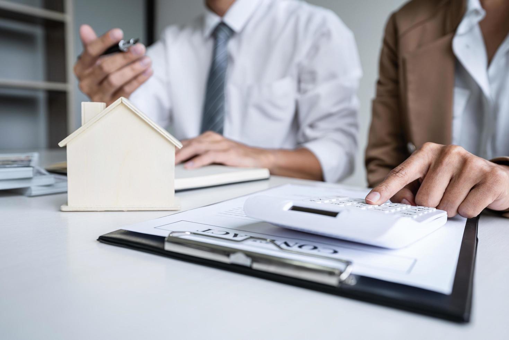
> Can you estimate how far the white calculator located at 349,218 is from the black clipboard located at 360,288 (centimetres)? Leave out the unit.
5.8
